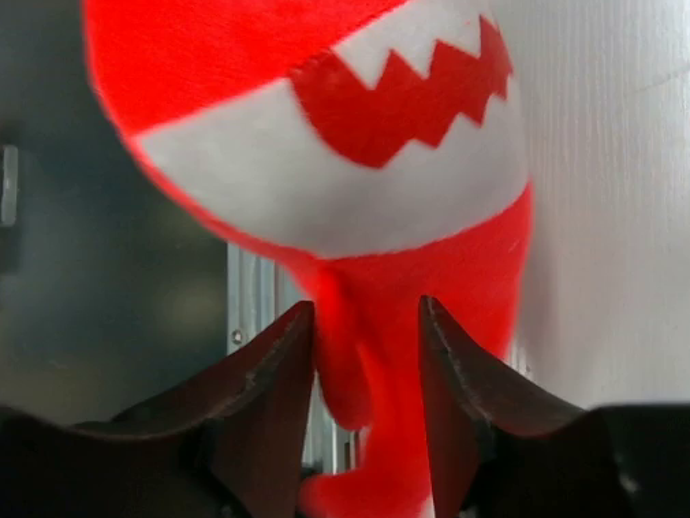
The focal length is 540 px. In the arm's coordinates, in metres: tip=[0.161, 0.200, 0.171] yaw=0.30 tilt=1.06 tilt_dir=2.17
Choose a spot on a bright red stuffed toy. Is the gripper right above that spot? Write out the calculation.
Bright red stuffed toy: pixel (323, 104)
Going straight down, the gripper lands at: (366, 311)
Offset right in the image ≈ 0.015 m (measured parallel to the ground, though from here the point appears left of the landing spot)
Offset up in the image ≈ 0.042 m
Image right, in the arm's axes = (cos(yaw), sin(yaw)) = (cos(0.30), sin(0.30)) = (0.955, 0.296)
Image up, in the arm's axes = (-sin(yaw), cos(yaw)) = (-0.296, 0.955)
Move = offset right × image right + offset up × image up = 0.015 × (0.955, 0.296) + 0.042 × (-0.296, 0.955) = (0.002, 0.045) m
Target = tip + move = (0.161, 0.200) + (0.002, 0.045) = (0.163, 0.245) m
Length of the move = √(0.002² + 0.045²) = 0.045 m
Lined up (within 0.02 m)? 0.045 ≥ 0.02, so no
